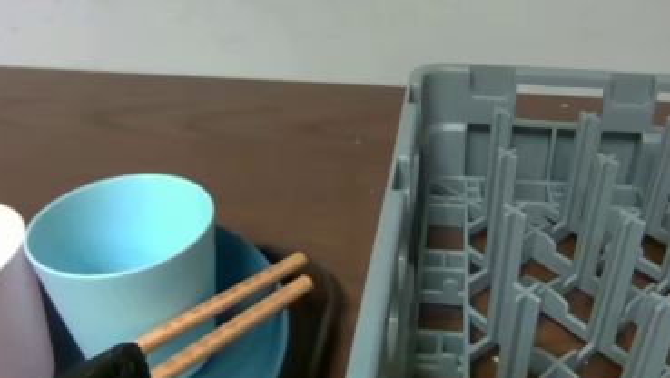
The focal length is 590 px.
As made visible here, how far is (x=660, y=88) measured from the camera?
0.364m

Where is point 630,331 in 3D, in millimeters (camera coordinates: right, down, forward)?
(158, 77, 297)

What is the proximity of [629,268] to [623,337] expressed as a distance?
0.053 m

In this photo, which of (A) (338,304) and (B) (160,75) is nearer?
(A) (338,304)

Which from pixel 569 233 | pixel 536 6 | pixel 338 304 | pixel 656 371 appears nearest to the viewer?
pixel 656 371

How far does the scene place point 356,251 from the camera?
1.266 feet

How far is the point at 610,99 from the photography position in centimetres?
37.3

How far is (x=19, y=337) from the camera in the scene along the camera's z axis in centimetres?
27.0

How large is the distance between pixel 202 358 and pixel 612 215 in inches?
9.15

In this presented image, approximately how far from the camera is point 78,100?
1.987ft

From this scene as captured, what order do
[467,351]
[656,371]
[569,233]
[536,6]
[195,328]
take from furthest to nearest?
[536,6], [569,233], [467,351], [195,328], [656,371]

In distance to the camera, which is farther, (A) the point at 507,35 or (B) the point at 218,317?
(A) the point at 507,35

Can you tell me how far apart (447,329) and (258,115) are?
0.318m

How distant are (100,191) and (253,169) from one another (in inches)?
7.47

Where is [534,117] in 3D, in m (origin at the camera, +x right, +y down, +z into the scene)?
(0.192, -0.069, 0.543)

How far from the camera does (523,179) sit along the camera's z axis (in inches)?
16.41

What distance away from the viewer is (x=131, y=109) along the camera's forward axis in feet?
1.908

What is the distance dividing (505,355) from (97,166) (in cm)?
37.7

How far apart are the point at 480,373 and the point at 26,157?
16.08 inches

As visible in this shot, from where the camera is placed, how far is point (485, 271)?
33.7 centimetres

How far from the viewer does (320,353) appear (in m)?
0.312

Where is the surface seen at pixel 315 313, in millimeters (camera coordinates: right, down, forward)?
(-10, 70, 338)
